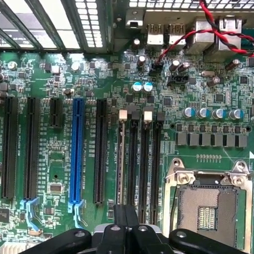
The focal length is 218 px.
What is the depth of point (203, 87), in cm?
19.3
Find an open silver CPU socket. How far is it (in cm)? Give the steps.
Pixel: (206, 207)
Edge pixels: (164, 203), (251, 206)
Size in the image = √((251 - 164)² + (206 - 203)²) = 87 px
Actual size ≈ 7.6 cm
Distance from the camera = focal length · actual size / size in the image = 218 · 7.6 / 87 = 19.0 cm
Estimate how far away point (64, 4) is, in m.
0.123
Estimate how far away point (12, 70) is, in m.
0.199
